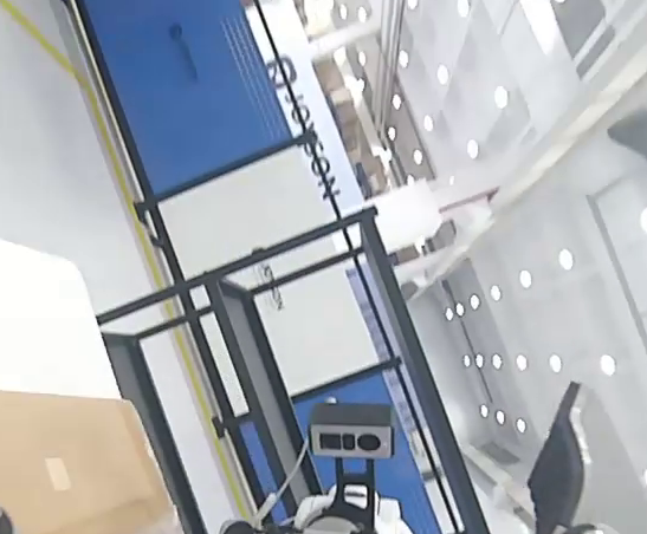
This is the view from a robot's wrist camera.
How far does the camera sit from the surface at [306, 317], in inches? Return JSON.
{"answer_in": 129.5}

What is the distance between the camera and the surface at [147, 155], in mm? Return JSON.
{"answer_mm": 3470}

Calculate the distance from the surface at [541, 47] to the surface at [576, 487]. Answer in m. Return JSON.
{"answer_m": 5.748}

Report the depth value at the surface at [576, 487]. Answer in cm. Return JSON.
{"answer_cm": 9.5}

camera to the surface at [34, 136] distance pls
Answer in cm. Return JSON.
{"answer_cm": 241.0}

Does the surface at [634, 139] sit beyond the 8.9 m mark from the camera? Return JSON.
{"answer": false}

